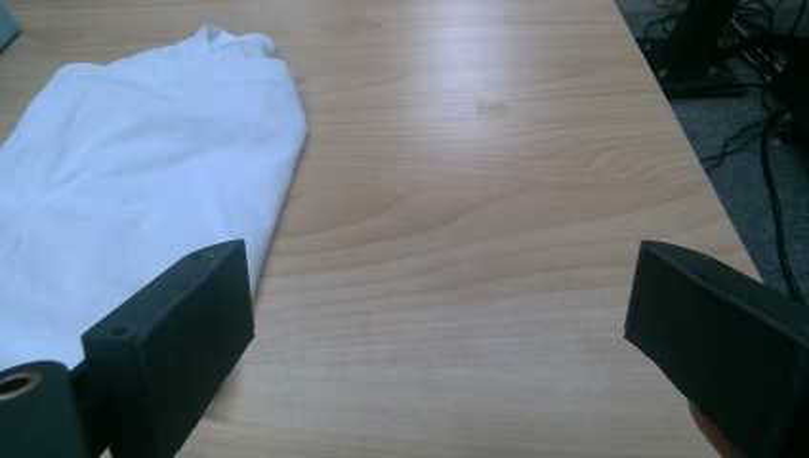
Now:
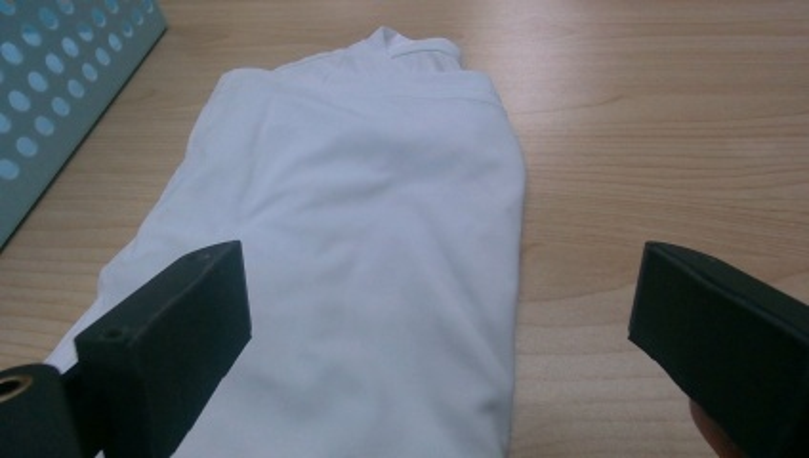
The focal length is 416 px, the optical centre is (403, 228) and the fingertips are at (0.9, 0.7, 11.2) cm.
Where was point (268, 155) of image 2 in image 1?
[82, 134]
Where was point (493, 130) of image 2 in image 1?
[279, 106]
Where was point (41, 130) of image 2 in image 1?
out of view
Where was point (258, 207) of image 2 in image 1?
[66, 176]
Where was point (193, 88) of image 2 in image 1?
[37, 84]
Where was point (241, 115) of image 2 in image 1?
[63, 102]
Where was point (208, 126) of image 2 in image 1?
[33, 113]
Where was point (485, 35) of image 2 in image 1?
[306, 30]
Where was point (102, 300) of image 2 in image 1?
out of view
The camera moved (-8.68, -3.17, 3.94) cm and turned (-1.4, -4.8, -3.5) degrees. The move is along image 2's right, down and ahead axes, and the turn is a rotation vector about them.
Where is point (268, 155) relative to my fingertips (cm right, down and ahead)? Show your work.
Same point in image 1: (82, 134)
Lens distortion: small
Without the rotation = (82, 134) rotated by (1.4, 4.8, 3.5) degrees = (139, 112)
Shift in x = 139 - 268 = -129 px
Pixels from centre = 139 - 403 = -264 px
Depth = (focal length × move right - pixels from centre × move ahead) / shift = (416 × (-8.68) - (-264) × 3.94) / (-129) = (-3610.88 - (-1040.16)) / (-129) = -2570.72 / (-129) = 19.9 cm
Right of the camera = (x - centre x) × depth / focal length = (268 - 403) × 19.9 / 416 = -6.5 cm
Down from the camera = (y - centre y) × depth / focal length = (155 - 228) × 19.9 / 416 = -3.5 cm
Offset = (right, down, depth) - fingertips = (-6.5, -3.5, 19.9) - (0.9, 0.7, 11.2) = (-7.4, -4.2, 8.7) cm
If I closed now, would that point be between the fingertips? no
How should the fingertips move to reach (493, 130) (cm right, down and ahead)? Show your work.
Same point in image 1: (279, 106)
Lens distortion: small
Without the rotation = (279, 106) rotated by (1.4, 4.8, 3.5) degrees = (323, 91)
Shift in x = 323 - 493 = -170 px
Pixels from centre = 323 - 403 = -80 px
Depth = (focal length × move right - pixels from centre × move ahead) / shift = (416 × (-8.68) - (-80) × 3.94) / (-170) = (-3610.88 - (-315.2)) / (-170) = -3295.68 / (-170) = 19.4 cm
Right of the camera = (x - centre x) × depth / focal length = (493 - 403) × 19.4 / 416 = 4.2 cm
Down from the camera = (y - centre y) × depth / focal length = (130 - 228) × 19.4 / 416 = -4.6 cm
Offset = (right, down, depth) - fingertips = (4.2, -4.6, 19.4) - (0.9, 0.7, 11.2) = (3.3, -5.3, 8.2) cm
If I closed now, would that point be between the fingertips? no
